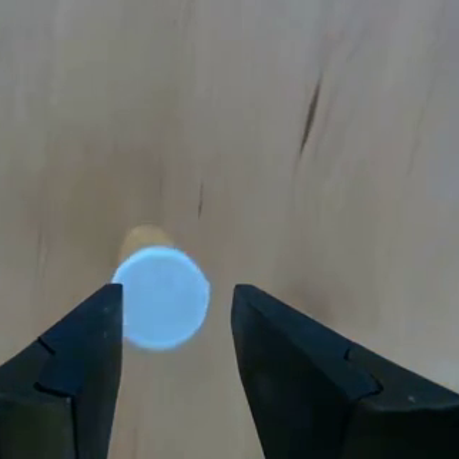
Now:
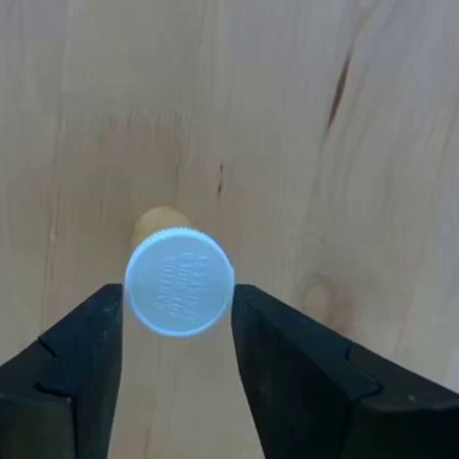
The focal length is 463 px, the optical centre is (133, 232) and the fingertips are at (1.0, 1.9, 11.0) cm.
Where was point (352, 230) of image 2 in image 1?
[325, 243]
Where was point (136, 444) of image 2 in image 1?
[123, 448]
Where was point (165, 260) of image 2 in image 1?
[145, 279]
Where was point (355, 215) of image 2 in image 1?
[327, 230]
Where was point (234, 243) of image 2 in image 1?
[214, 258]
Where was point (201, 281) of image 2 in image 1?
[179, 298]
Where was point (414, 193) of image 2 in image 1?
[381, 208]
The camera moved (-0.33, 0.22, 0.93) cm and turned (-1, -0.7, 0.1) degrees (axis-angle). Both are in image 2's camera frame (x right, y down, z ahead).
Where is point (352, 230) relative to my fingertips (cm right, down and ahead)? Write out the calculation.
Match in image 1: (325, 243)
Lens distortion: small
Without the rotation = (325, 243) rotated by (1, 0.7, -0.1) degrees = (332, 235)
Shift in x = 332 − 352 = -20 px
Pixels from centre = 332 − 133 = 199 px
Depth = (focal length × move right − pixels from centre × move ahead) / shift = (463 × (-0.33) − 199 × 0.93) / (-20) = (-152.79 − 185.07) / (-20) = -337.86 / (-20) = 16.9 cm
Right of the camera = (x − centre x) × depth / focal length = (352 − 133) × 16.9 / 463 = 8.0 cm
Down from the camera = (y − centre y) × depth / focal length = (230 − 232) × 16.9 / 463 = -0.1 cm
From the fingertips = (right, down, depth) − fingertips = (8.0, -0.1, 16.9) − (1.0, 1.9, 11.0) = (7.0, -2.0, 5.9) cm
Is that point where the fingertips would close? no
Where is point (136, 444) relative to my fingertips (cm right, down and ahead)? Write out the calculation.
Match in image 1: (123, 448)
Lens distortion: small
Without the rotation = (123, 448) rotated by (1, 0.7, -0.1) degrees = (129, 438)
Shift in x = 129 − 136 = -7 px, too small to triangulate
Depth by eye ≈ 17.5 cm
Right of the camera = (x − centre x) × depth / focal length = (136 − 133) × 17.5 / 463 = 0.1 cm
Down from the camera = (y − centre y) × depth / focal length = (444 − 232) × 17.5 / 463 = 8.0 cm
From the fingertips = (right, down, depth) − fingertips = (0.1, 8.0, 17.5) − (1.0, 1.9, 11.0) = (-0.9, 6.1, 6.5) cm
Is that point where the fingertips would close? no
